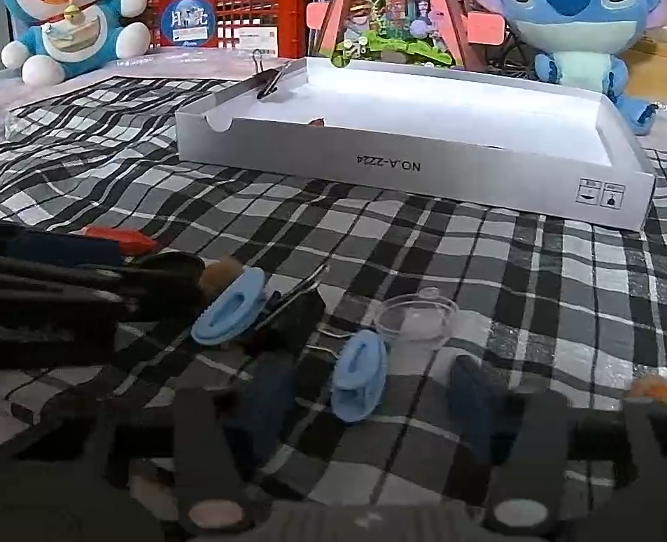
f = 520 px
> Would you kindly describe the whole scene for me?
A table covered with a checked cloth is seen from behind a dark gripper, with light-blue clips, a clear round plastic item and some dark objects lying on it. Further back is a shallow white box, and behind that are colourful plush toys and a red basket-like item.
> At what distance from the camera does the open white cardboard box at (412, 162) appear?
About 0.286 metres.
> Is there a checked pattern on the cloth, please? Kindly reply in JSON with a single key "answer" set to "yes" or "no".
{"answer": "yes"}
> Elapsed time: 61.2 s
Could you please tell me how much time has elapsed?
The elapsed time is 61.2 seconds.
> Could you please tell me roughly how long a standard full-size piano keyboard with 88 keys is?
A standard 88-key piano keyboard is roughly 1.2 metres long.
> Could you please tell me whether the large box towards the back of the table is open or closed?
The box is open at the top.
